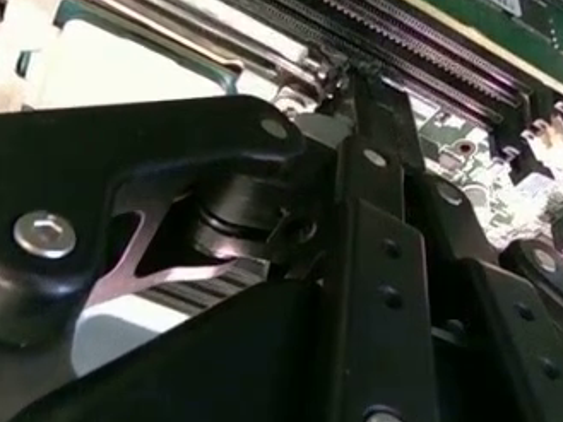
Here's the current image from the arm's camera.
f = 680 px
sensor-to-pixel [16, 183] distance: 8.0 centimeters.
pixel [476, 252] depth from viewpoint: 11.1 centimeters.
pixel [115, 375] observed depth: 6.9 centimeters.
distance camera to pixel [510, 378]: 8.2 centimeters.
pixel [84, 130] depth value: 9.3 centimeters.
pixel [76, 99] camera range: 16.5 centimeters.
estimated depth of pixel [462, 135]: 16.9 centimeters.
